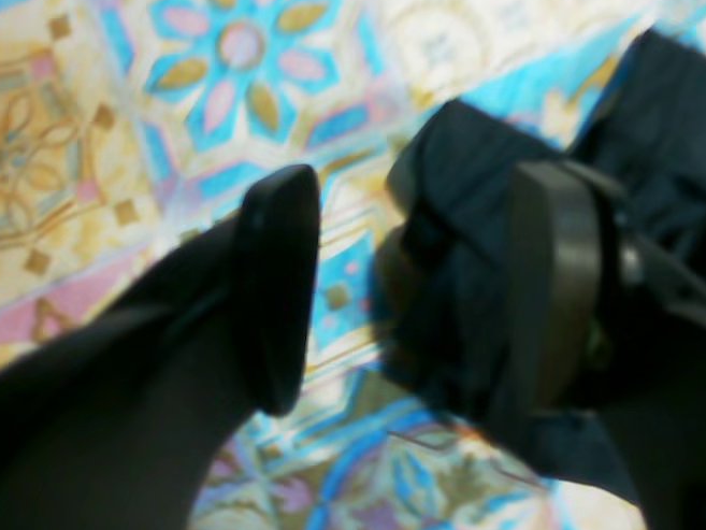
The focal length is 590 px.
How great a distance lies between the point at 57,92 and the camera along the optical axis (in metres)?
0.209

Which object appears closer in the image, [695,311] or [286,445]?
[695,311]

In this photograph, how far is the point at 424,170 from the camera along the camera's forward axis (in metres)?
0.183

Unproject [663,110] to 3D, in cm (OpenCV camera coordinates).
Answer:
(10.0, -5.0, 17.5)

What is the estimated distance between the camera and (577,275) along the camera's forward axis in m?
0.082

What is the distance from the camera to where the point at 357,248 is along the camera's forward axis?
19.6 cm

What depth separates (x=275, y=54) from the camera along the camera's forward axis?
7.87 inches

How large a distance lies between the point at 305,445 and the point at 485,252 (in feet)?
0.284

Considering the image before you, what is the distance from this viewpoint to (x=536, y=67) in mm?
189

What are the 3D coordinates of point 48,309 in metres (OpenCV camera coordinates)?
(-0.098, 0.014, 0.208)

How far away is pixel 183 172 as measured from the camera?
20.3cm

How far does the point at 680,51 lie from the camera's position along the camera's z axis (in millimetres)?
177

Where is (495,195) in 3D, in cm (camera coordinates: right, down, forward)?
(4.4, -2.2, 17.5)

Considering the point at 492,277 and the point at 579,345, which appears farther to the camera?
the point at 492,277

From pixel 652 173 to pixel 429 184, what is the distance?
0.071 meters

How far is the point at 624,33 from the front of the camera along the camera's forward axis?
0.609ft

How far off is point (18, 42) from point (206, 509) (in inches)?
6.65

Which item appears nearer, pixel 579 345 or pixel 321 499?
pixel 579 345

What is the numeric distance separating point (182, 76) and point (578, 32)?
0.135m

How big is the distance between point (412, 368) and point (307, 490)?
0.052 m

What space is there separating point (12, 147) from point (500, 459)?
0.193m
